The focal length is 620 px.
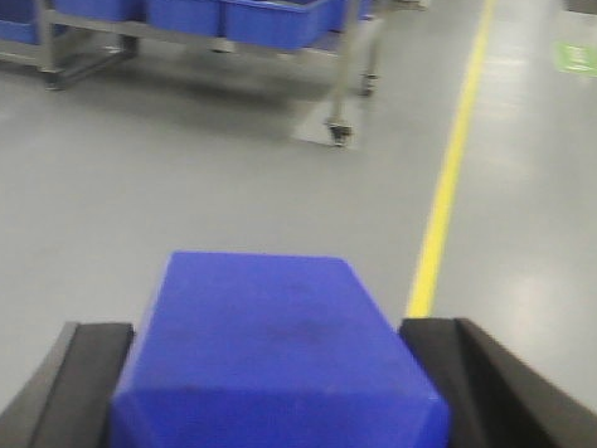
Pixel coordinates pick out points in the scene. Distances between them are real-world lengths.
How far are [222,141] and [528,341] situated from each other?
1.392 metres

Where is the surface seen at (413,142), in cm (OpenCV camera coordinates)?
(49.0, -34.8, 267.2)

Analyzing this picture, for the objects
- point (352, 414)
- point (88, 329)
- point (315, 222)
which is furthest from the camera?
point (315, 222)

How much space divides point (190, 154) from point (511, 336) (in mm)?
1342

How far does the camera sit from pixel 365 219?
2.125 m

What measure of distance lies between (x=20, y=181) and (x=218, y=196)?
69.1 centimetres

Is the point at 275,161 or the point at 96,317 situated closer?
the point at 96,317

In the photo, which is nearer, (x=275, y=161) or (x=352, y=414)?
(x=352, y=414)

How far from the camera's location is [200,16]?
2465 mm

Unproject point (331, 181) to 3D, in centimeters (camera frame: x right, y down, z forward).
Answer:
(12.5, -15.9, 233.3)

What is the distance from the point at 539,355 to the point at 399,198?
2.471 ft

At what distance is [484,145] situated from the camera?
2725 mm

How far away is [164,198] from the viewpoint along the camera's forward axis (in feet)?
7.040

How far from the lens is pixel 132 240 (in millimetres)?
1950

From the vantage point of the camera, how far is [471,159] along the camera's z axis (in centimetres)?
260.5

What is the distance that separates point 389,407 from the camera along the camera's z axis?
8.2 cm

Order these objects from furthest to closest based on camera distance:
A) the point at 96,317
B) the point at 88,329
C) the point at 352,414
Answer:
the point at 96,317
the point at 88,329
the point at 352,414

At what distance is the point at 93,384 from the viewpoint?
3.66 inches

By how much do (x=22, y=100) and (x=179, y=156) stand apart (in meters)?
0.845

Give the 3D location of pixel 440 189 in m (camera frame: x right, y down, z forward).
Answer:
(0.529, -0.131, 2.362)

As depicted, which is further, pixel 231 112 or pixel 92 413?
pixel 231 112

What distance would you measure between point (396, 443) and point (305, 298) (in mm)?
35

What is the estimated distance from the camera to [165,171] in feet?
7.507
